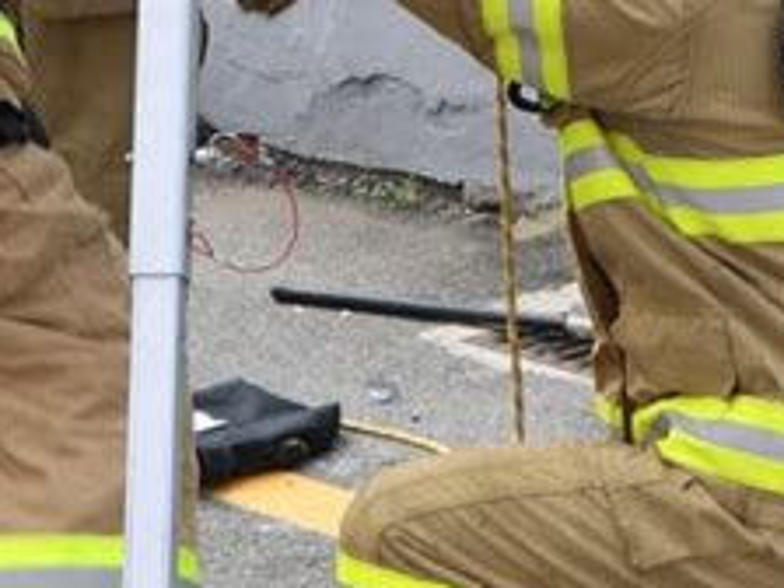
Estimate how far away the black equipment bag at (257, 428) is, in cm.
487.1
